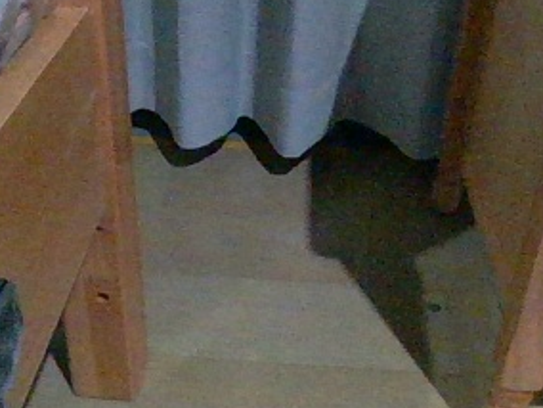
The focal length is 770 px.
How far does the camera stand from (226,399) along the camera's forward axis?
0.72 meters

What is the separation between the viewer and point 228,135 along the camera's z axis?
1.09 meters

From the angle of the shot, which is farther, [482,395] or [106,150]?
[482,395]

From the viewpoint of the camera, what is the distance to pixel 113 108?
21.05 inches

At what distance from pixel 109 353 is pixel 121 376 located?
3.1cm

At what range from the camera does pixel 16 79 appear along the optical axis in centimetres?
39.5

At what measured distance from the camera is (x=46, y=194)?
0.42 m

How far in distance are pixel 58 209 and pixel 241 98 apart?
23.89 inches

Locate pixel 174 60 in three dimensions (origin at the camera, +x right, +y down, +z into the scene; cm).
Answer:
(-12.1, -18.0, 94.7)

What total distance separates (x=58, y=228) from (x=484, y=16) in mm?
484

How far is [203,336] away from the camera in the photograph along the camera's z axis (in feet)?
2.57

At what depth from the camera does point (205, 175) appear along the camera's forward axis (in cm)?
102.1

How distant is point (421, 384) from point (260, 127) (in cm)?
43.3

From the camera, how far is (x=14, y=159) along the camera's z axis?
0.37m

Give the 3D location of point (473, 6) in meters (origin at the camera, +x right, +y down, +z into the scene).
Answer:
(0.200, -0.196, 0.751)

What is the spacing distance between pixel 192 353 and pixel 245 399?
2.99 inches

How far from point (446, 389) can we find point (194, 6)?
1.666 ft

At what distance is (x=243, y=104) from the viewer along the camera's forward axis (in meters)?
1.03

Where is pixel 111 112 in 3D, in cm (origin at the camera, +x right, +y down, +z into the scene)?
(-11.2, -6.5, 53.1)
